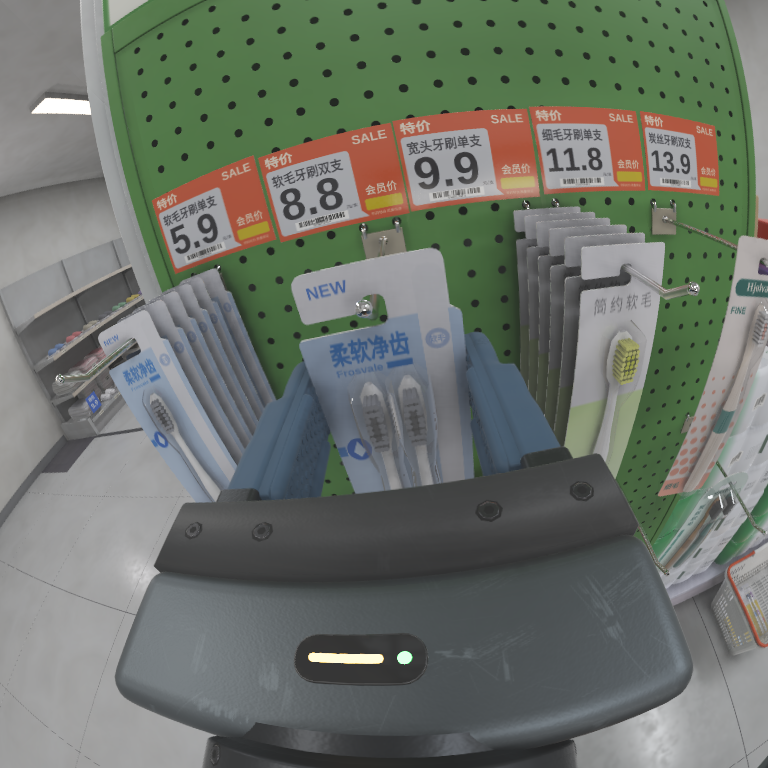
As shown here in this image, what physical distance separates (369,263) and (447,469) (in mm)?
103

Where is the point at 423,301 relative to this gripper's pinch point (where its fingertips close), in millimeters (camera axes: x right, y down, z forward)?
(9, -24, -33)

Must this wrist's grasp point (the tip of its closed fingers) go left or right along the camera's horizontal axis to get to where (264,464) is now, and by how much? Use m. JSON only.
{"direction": "left", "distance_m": 0.038}

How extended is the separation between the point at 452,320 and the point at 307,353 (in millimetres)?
54

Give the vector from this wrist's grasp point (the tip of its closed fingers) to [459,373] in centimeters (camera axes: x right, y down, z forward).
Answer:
(2.5, 0.0, -1.7)

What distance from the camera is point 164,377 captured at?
0.199 metres

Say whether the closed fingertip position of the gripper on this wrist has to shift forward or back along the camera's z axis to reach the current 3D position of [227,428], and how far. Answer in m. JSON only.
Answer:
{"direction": "forward", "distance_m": 0.096}

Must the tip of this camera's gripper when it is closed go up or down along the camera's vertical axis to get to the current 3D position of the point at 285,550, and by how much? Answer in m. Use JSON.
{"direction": "down", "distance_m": 0.034}

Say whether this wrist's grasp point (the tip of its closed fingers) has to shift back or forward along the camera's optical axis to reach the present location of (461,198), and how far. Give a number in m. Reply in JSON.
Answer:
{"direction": "forward", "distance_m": 0.079}

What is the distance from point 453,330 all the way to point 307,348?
0.176 feet

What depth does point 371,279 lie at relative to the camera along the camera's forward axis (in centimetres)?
11.5

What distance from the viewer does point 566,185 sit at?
22.0 cm

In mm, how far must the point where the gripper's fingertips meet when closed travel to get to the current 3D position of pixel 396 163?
167

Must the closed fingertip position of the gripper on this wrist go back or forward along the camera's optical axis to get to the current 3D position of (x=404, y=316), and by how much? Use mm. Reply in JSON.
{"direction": "back", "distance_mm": 30}

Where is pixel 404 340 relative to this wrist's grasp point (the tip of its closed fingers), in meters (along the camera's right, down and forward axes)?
(0.003, -0.012, -0.025)

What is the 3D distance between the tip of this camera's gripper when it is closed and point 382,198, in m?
0.154

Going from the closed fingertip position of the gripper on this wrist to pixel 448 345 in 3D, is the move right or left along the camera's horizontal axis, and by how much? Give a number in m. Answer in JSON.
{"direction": "right", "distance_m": 0.020}

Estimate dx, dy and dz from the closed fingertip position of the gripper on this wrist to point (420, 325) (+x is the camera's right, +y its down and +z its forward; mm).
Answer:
(9, -17, -28)

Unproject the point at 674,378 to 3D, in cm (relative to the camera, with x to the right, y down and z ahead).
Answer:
(32.3, -0.6, 30.5)

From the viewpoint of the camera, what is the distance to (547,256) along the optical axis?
19.8cm
